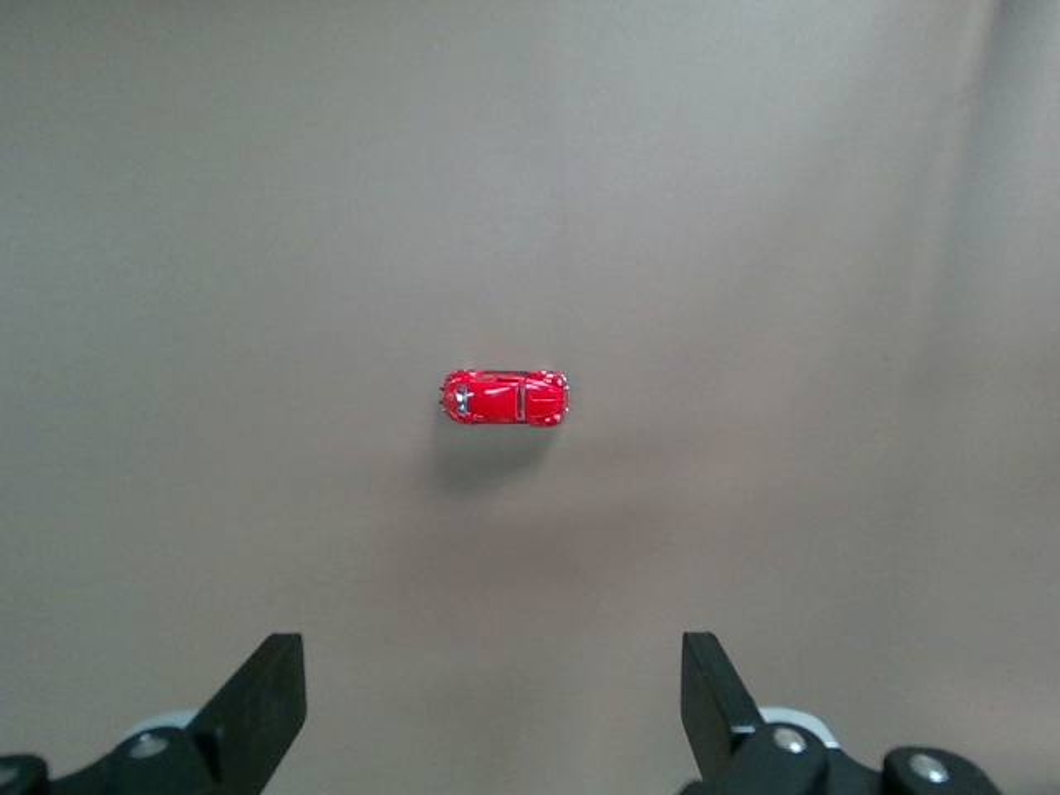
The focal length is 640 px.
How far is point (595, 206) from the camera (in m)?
0.54
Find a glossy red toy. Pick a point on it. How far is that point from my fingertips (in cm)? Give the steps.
Where the fingertips would meet: pixel (494, 647), depth: about 16.4 cm
Glossy red toy: pixel (476, 396), depth: about 53.9 cm
Ahead = object depth - fingertip depth = 53.9 - 16.4 = 37.5 cm
Right of the fingertips: about -3.9 cm
Down from the fingertips: about -6.9 cm
Distance = sqrt(ahead^2 + right^2 + down^2) = sqrt(37.5^2 + (-3.9)^2 + (-6.9)^2) = 38.3 cm
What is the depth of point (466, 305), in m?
0.56
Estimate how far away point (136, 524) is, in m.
0.59
